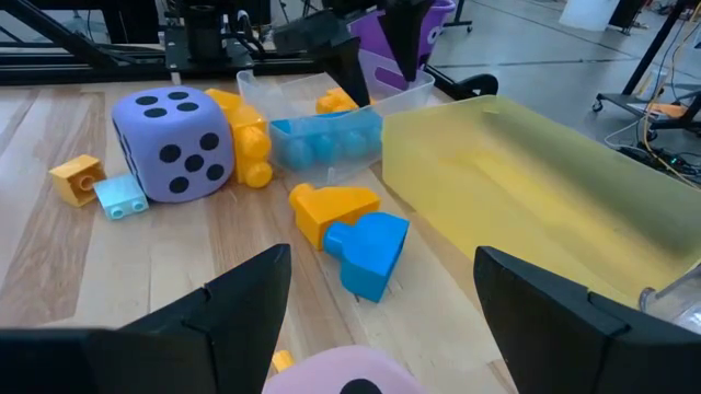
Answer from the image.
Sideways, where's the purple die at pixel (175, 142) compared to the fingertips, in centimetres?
left: 15.1
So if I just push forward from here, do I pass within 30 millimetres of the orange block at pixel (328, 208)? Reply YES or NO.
NO.
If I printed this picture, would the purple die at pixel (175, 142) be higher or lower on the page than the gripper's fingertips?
Higher.
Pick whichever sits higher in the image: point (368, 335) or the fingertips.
The fingertips.
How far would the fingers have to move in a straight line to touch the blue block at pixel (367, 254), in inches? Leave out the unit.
5.9
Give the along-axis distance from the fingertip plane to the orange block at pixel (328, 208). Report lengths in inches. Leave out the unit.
6.8
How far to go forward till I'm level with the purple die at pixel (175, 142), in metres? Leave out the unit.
0.186
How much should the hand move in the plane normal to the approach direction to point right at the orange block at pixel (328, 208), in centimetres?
left: 3.0; down: 5.4
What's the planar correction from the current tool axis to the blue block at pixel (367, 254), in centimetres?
right: 0.1; down: 7.2
